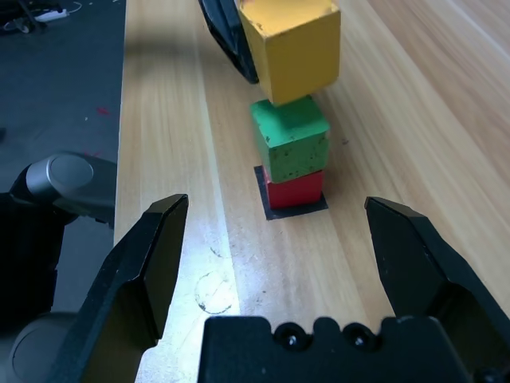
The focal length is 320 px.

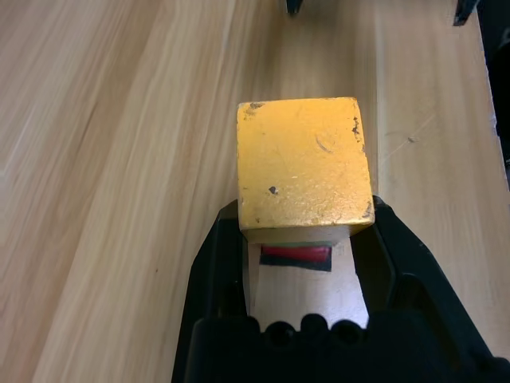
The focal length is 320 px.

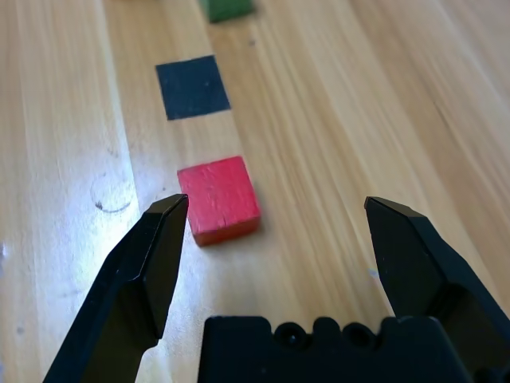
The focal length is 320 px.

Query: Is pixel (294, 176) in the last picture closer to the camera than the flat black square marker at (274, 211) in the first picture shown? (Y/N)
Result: Y.
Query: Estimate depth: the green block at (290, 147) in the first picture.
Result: About 193 mm.
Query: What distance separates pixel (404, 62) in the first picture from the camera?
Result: About 323 mm.
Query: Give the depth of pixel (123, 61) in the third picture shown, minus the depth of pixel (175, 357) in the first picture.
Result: 56 mm.
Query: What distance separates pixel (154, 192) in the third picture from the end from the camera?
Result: About 272 mm.
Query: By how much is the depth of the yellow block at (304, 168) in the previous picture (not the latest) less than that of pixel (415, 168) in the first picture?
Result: 153 mm.
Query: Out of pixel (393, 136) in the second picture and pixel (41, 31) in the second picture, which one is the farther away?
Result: Pixel (41, 31) in the second picture.
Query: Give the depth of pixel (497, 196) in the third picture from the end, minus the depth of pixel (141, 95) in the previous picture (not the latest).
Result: -39 mm.
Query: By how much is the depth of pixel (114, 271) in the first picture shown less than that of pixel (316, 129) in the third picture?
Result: 150 mm.
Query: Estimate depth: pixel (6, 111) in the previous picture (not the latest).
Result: About 267 mm.
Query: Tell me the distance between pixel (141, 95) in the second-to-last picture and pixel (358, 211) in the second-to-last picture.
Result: About 232 mm.
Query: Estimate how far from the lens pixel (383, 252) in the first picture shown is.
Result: About 112 mm.
